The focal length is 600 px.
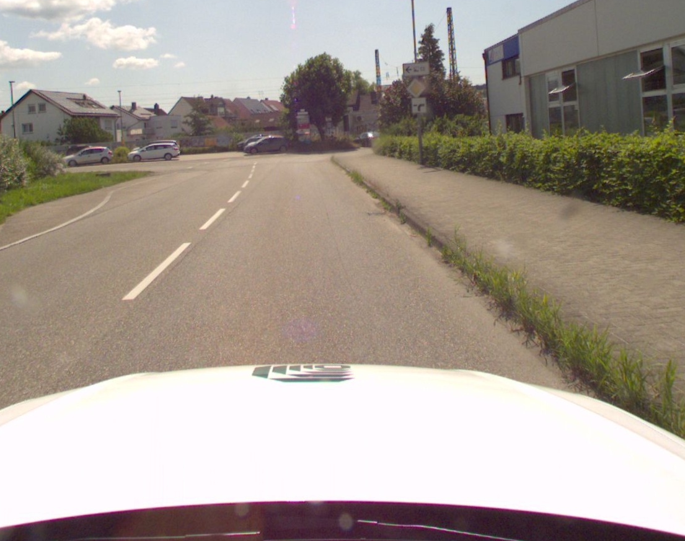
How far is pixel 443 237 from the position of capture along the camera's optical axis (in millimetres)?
7941

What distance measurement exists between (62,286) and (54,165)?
3125 cm

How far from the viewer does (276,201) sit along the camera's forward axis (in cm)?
1429

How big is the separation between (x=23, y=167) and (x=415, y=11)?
60.8ft

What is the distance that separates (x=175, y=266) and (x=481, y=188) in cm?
777

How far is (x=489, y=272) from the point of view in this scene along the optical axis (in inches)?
228

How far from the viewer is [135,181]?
92.2 ft

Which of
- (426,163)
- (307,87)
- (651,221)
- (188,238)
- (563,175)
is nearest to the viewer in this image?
(651,221)

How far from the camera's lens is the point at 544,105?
18.5 metres

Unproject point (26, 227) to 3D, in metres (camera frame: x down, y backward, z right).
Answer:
(-0.93, -13.06, -7.10)

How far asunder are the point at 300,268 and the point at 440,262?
1.64m

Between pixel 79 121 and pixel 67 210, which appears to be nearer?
pixel 67 210

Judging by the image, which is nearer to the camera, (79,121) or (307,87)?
(307,87)

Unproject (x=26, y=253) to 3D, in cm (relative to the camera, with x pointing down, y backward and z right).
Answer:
(-25, -953, -514)

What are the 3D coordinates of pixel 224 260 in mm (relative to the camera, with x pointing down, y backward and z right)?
(-135, -7659, -1512)

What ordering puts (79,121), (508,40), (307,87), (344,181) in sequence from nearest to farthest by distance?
(344,181) < (508,40) < (307,87) < (79,121)

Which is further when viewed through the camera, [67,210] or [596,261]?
[67,210]

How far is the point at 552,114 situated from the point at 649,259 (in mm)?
14782

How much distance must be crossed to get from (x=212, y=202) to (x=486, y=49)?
2453cm

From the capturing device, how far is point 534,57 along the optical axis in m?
18.2

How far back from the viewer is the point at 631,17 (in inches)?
502

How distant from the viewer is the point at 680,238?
685 cm

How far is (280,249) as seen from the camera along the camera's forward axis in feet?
27.2
